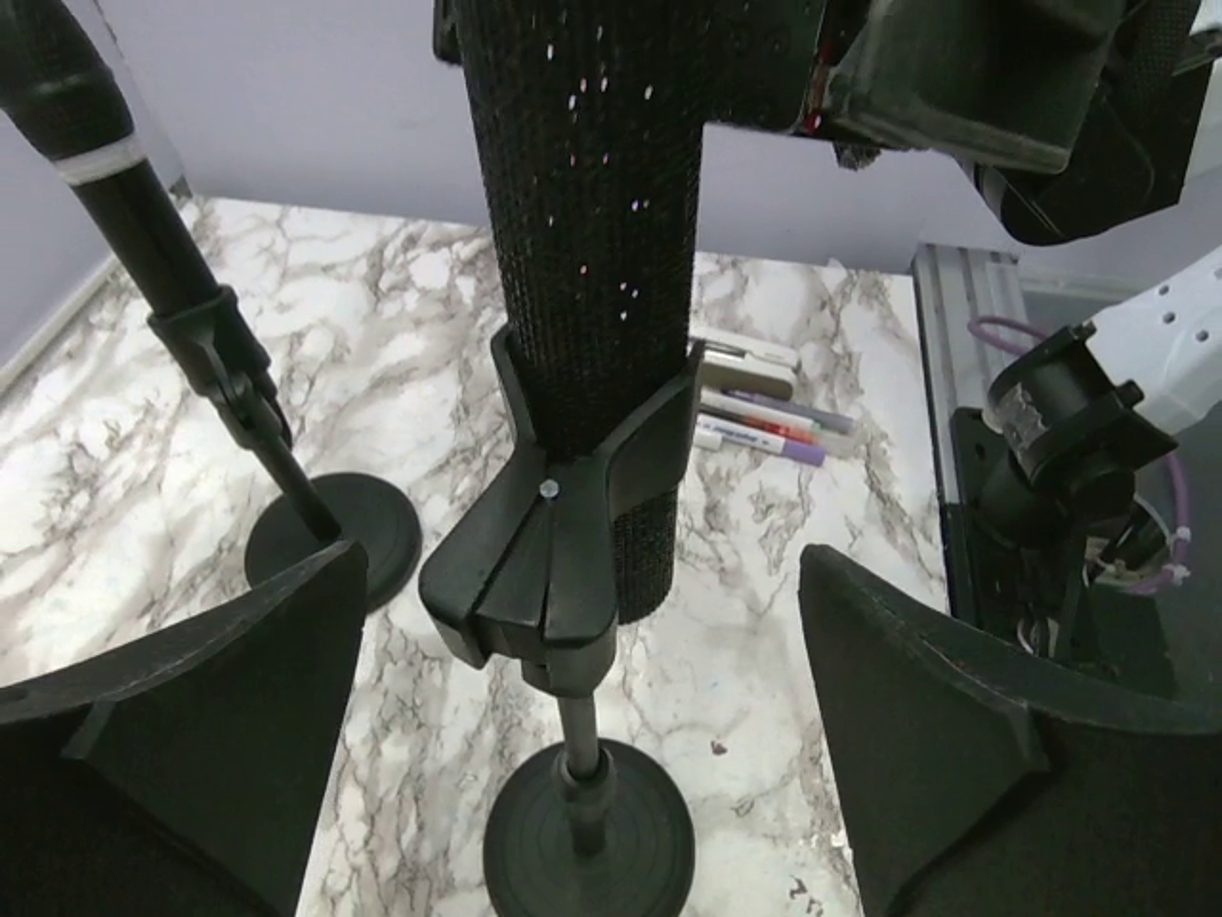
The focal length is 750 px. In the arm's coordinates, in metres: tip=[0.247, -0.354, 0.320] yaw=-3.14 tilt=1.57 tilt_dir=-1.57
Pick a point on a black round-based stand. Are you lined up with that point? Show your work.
Black round-based stand: pixel (638, 877)
Going straight down, the gripper lands at: (583, 562)
Offset right in the image ≈ 0.015 m
Offset up in the image ≈ -0.001 m
Image right, in the arm's axes = (cos(yaw), sin(yaw)) = (cos(-3.14), sin(-3.14)) = (-1.000, -0.002)
Image up, in the arm's axes = (-sin(yaw), cos(yaw)) = (0.002, -1.000)
Move = offset right * image right + offset up * image up = 0.015 * (-1.000, -0.002) + (-0.001) * (0.002, -1.000) = (-0.015, 0.001) m
Target = tip + move = (0.247, -0.354) + (-0.015, 0.001) = (0.232, -0.353) m
Distance to move = sqrt((-0.015)^2 + 0.001^2) = 0.015 m
Lined up (within 0.02 m)? 0.015 < 0.02, so yes
